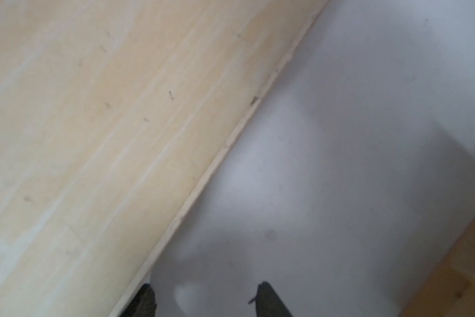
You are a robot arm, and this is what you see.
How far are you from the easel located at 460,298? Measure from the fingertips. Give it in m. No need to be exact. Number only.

0.11

